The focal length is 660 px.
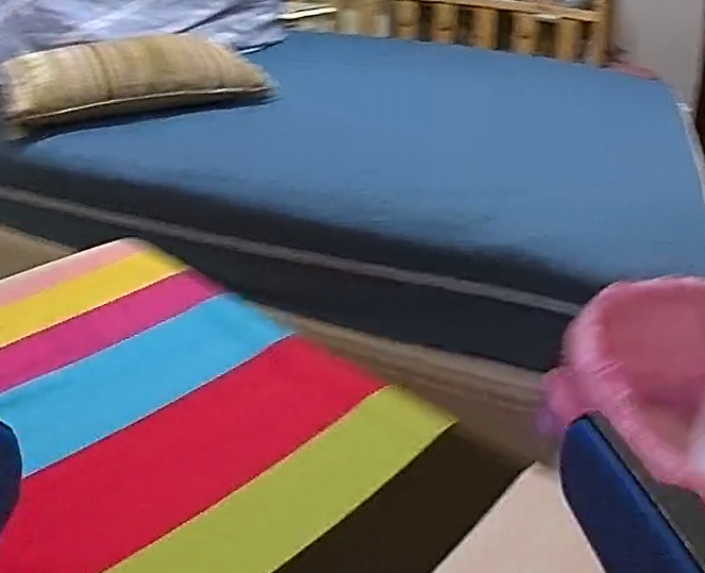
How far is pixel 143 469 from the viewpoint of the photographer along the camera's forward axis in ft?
0.92

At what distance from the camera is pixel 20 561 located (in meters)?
0.22

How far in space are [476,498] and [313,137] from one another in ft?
3.17

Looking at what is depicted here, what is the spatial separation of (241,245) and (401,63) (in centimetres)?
112.8

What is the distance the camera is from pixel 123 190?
102.4cm

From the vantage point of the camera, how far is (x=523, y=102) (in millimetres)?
1502

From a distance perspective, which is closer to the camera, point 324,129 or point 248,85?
point 324,129

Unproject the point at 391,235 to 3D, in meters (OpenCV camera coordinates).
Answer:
(0.052, -0.067, 0.866)

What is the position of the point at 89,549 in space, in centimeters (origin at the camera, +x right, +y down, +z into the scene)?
(-10.4, 10.8, 23.6)

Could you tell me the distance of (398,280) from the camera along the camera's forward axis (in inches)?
34.52

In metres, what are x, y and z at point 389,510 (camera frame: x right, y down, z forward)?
(0.017, 0.096, 0.271)

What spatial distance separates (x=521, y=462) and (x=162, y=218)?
81.9 centimetres

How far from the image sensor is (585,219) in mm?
903

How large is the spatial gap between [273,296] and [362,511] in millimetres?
717

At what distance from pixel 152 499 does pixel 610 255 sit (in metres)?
0.70

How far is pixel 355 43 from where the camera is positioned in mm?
2222

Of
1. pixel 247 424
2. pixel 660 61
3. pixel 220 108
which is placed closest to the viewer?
pixel 247 424

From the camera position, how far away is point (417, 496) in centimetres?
27.9

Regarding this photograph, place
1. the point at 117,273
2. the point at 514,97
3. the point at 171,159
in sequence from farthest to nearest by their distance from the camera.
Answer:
the point at 514,97, the point at 171,159, the point at 117,273

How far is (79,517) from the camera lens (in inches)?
9.86

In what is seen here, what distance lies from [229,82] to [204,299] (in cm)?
101.5

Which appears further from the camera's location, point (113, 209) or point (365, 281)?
point (113, 209)

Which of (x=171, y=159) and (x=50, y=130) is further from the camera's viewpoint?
(x=50, y=130)
